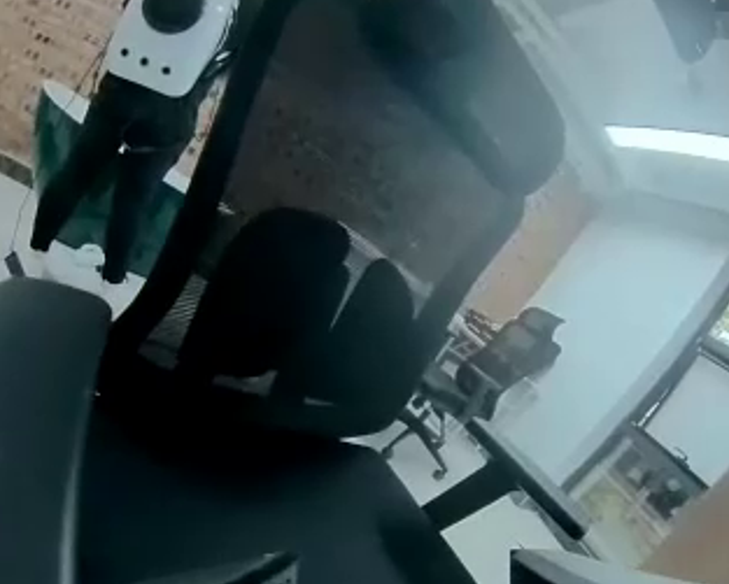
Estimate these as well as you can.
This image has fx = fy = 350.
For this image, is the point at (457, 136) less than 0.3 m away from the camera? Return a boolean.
False
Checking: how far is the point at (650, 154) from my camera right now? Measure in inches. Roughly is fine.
From the lens, the point at (650, 154) is about 94 in away.
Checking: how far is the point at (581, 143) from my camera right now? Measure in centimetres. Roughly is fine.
From the lens, the point at (581, 143) is about 275 cm away.
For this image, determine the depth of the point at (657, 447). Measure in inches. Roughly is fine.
From the viewpoint of this photo, the point at (657, 447) is 71 in away.
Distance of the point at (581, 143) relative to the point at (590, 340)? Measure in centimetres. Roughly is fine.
The point at (590, 340) and the point at (581, 143) sit about 173 cm from each other.
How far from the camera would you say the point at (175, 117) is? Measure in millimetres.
From the lens, the point at (175, 117) is about 1156 mm away.
